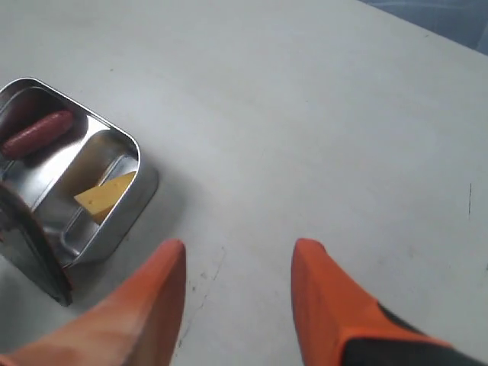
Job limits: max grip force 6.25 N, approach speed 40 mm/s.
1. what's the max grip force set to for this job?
The max grip force is 6.25 N.
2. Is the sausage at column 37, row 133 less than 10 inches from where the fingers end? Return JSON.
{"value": false}
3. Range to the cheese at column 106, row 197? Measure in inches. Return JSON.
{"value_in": 15.0}
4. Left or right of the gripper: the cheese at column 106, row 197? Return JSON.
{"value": "left"}
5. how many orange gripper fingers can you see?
Two orange fingers are visible.
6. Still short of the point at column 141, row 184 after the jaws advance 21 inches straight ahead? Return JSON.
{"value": false}
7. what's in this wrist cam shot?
A metal tray holding a reddish-brown sausage-shaped item and a yellow block sits on a pale, scuffed tabletop, with a dark object at its near edge and the gripper's orange fingers in front.
